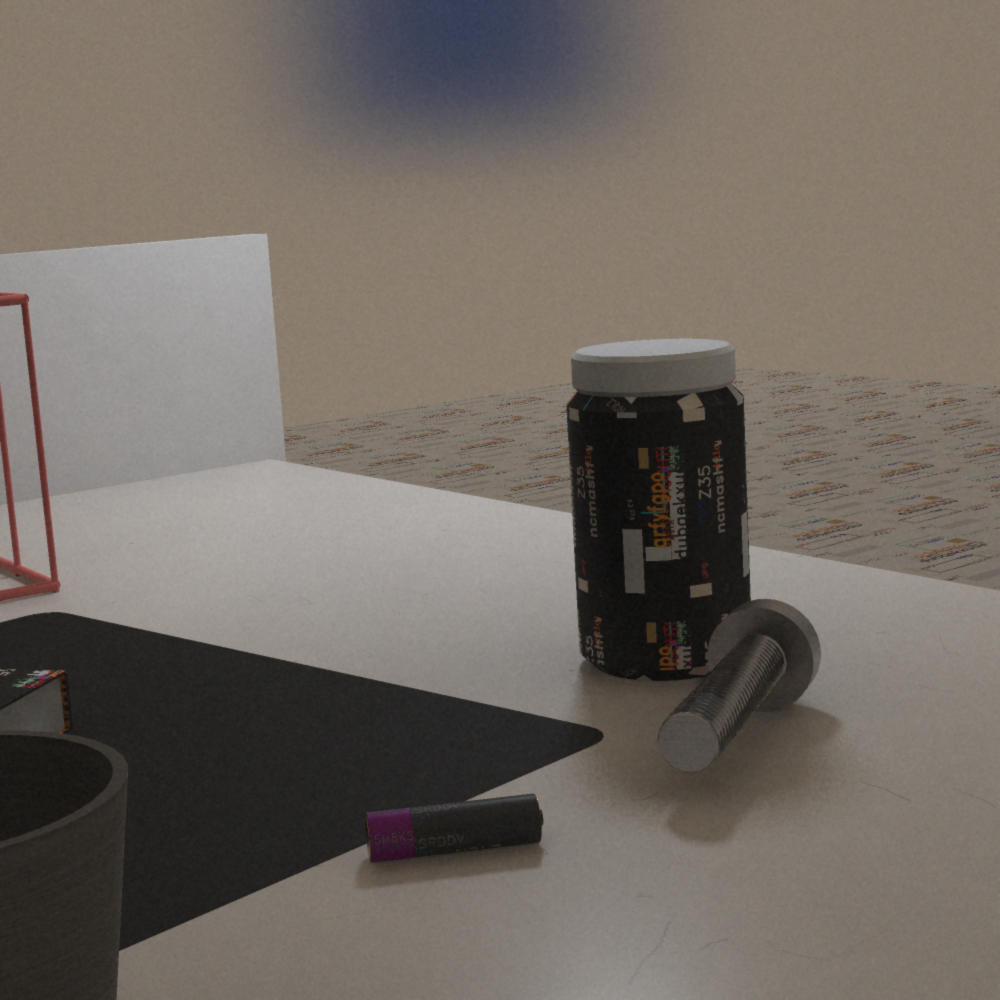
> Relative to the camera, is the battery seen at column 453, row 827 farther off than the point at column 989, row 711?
no
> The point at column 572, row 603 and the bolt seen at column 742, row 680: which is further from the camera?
the point at column 572, row 603
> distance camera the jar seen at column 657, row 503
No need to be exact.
651 millimetres
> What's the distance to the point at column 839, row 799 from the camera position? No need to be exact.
538 millimetres
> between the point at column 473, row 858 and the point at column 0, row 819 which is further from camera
the point at column 473, row 858
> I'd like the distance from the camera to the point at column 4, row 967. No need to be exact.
322 millimetres
